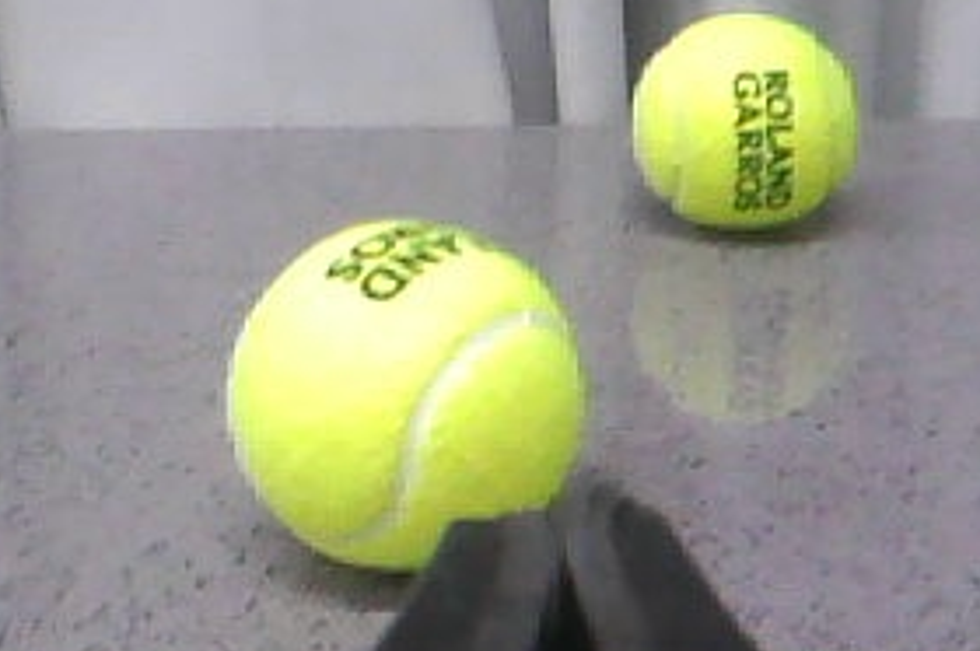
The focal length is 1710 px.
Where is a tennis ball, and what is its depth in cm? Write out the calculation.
Pixel: (404, 393)
Opposite edges: (241, 464), (562, 308)
Span in the image = √((562 - 241)² + (464 - 308)²) = 357 px
Actual span ≈ 6.8 cm
Distance from the camera = focal length × actual span / span in the image = 1710 × 6.8 / 357 = 32.6 cm
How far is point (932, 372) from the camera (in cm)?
42.8
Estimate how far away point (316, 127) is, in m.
0.673
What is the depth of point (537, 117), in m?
0.676
